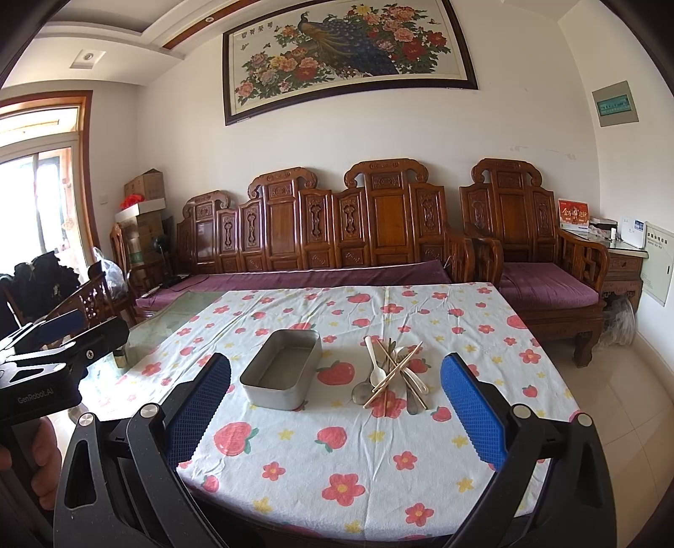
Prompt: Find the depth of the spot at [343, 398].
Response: Maybe 458 millimeters.

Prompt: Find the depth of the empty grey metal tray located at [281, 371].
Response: Maybe 552 millimeters.

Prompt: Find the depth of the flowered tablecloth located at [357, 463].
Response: Maybe 316 millimeters.

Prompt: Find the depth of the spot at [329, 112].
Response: Maybe 1441 millimeters.

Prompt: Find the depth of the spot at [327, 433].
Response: Maybe 380 millimeters.

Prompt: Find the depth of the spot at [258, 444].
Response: Maybe 363 millimeters.

